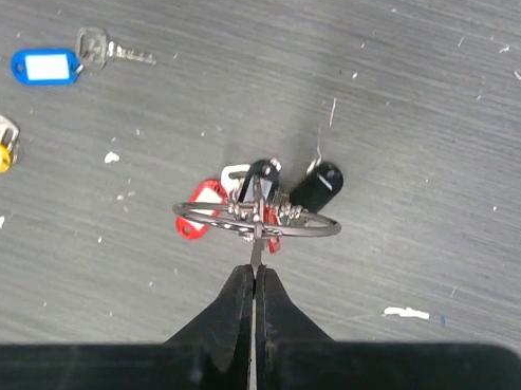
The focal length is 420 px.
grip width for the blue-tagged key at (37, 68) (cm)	2.2
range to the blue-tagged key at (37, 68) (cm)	26.9
